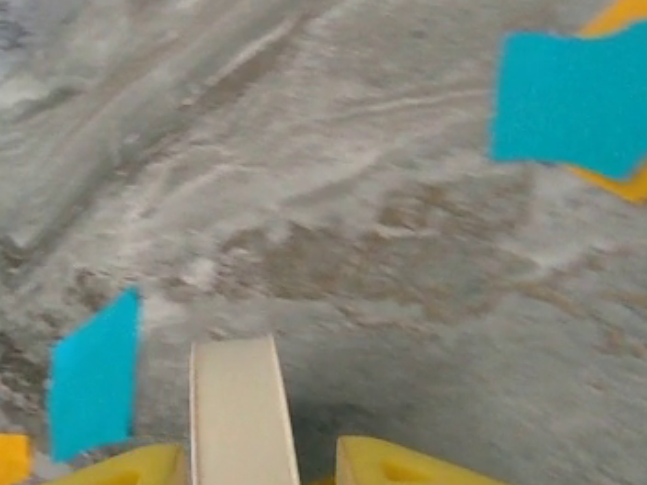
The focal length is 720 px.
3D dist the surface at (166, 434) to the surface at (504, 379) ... 130mm.
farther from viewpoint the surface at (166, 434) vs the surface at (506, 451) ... The surface at (166, 434).
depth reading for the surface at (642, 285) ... 184mm.
